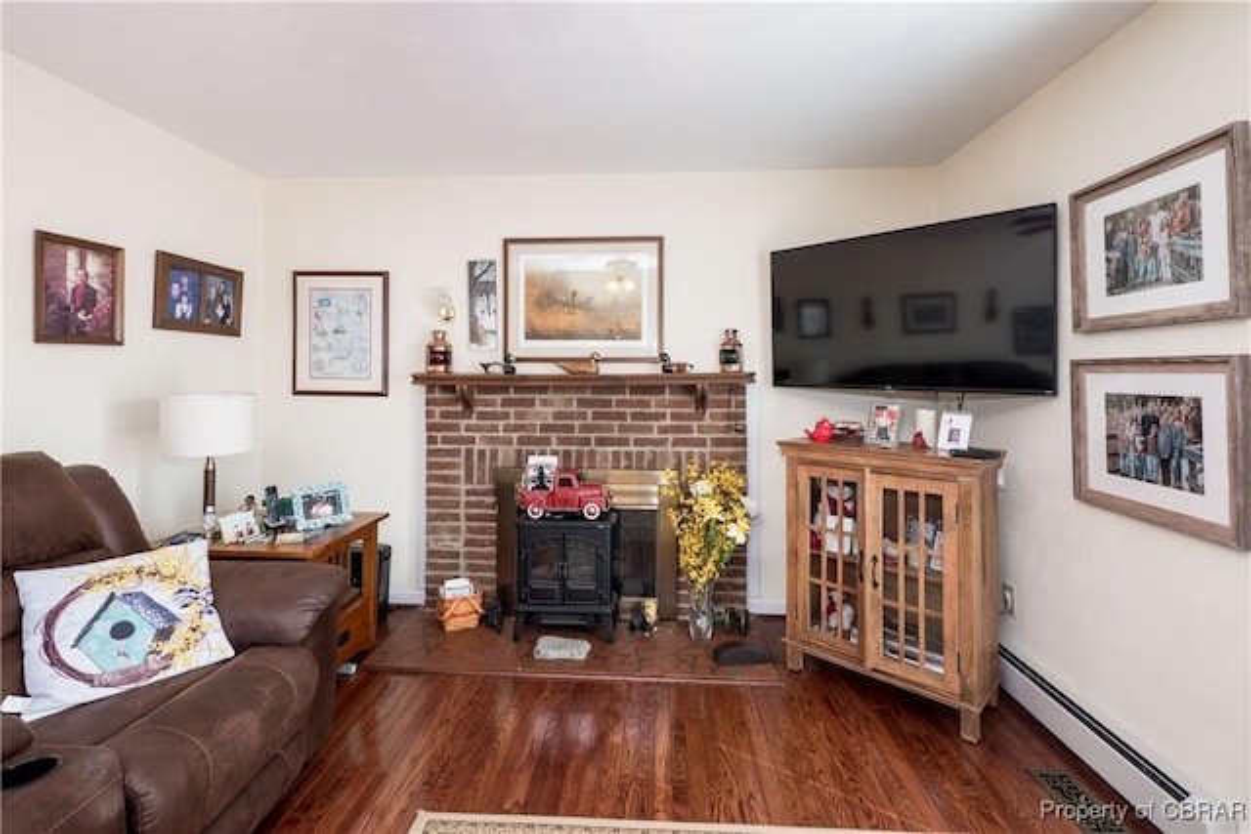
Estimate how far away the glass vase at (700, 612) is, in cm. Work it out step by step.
Endpoints: (700, 583), (700, 641)
True span ≈ 29.6 cm
Apparent span = 641 - 583 = 58 px
Focal length ≈ 590 px
Distance from the camera = focal length * true span / apparent span = 590 * 29.6 / 58 = 301.1 cm
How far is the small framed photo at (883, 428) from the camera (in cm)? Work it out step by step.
Endpoints: (883, 404), (883, 448)
True span ≈ 19.4 cm
Apparent span = 448 - 404 = 44 px
Distance from the camera = focal length * true span / apparent span = 590 * 19.4 / 44 = 260.1 cm
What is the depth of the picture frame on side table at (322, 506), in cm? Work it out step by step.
Endpoints: (292, 505), (350, 505)
True span ≈ 27.6 cm
Apparent span = 350 - 292 = 58 px
Distance from the camera = focal length * true span / apparent span = 590 * 27.6 / 58 = 280.8 cm
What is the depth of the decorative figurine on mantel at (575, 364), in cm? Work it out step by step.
Endpoints: (555, 363), (599, 362)
True span ≈ 24.3 cm
Apparent span = sqrt((599 - 555)^2 + (363 - 362)^2) = 44 px
Distance from the camera = focal length * true span / apparent span = 590 * 24.3 / 44 = 325.8 cm
